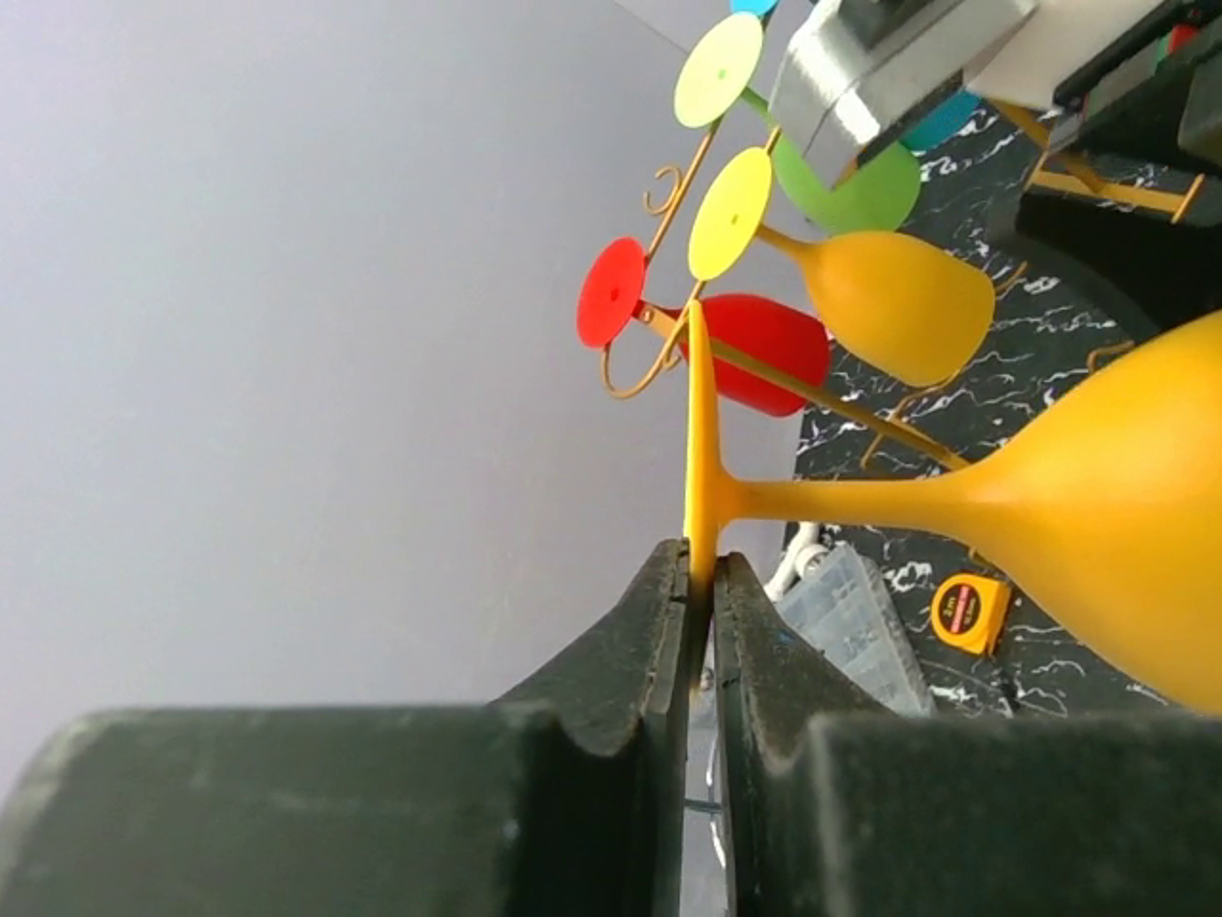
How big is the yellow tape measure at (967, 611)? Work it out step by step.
Actual size ≈ 5.5 cm
Opposite edges: (956, 646), (979, 577)
Size in the image = √((979 − 956)² + (646 − 577)²) = 73 px
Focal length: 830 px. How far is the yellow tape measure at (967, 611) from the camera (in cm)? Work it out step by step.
Distance from the camera = focal length × actual size ÷ size in the image = 830 × 5.5 ÷ 73 = 62.5 cm
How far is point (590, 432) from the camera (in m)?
0.770
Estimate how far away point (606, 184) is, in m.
0.821
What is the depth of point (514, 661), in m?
0.693
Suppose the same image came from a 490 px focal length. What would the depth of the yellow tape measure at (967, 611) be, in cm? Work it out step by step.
Distance from the camera = focal length × actual size ÷ size in the image = 490 × 5.5 ÷ 73 = 36.9 cm
